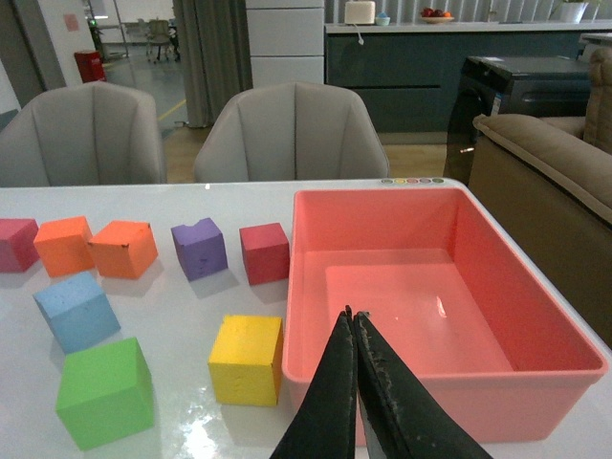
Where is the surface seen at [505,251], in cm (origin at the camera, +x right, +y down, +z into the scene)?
(22.3, 1.9, 42.4)

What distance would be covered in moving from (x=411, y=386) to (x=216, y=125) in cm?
90.7

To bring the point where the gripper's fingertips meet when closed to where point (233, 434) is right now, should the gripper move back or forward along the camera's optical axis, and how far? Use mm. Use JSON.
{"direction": "forward", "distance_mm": 252}

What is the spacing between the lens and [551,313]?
34.6 centimetres

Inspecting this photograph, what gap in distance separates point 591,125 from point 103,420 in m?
1.89

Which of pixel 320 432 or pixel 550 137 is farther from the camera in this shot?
pixel 550 137

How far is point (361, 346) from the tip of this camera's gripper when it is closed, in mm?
18

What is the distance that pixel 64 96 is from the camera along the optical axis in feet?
3.18

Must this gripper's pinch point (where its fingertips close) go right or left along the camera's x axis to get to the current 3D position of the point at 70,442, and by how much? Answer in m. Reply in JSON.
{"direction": "left", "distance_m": 0.227}

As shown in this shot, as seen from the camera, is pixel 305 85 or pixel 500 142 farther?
pixel 500 142

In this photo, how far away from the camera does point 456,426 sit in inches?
2.47

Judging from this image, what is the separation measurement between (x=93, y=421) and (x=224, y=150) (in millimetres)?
685

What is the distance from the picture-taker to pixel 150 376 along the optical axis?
39.2cm

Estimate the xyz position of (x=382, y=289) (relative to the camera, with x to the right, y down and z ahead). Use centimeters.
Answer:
(10.4, 7.5, 52.0)

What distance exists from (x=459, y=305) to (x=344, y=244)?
18.6 centimetres

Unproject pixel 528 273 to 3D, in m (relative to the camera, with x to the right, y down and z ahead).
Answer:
(0.223, 0.040, 0.381)

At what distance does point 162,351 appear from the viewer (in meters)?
0.44

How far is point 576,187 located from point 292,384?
121.5cm

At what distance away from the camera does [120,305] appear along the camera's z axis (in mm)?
506

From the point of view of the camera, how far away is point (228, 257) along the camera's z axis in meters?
0.59

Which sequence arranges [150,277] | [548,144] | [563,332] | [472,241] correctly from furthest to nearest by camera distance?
[548,144], [150,277], [472,241], [563,332]

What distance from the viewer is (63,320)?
0.40 meters

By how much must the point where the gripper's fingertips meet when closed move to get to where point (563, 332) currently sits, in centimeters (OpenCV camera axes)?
(21.6, 6.3, 22.8)

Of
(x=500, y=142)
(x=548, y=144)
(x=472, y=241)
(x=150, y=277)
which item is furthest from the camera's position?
(x=500, y=142)

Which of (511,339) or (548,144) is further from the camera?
(548,144)

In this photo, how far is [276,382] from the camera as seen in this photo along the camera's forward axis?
37.0 cm

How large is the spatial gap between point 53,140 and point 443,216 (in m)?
1.00
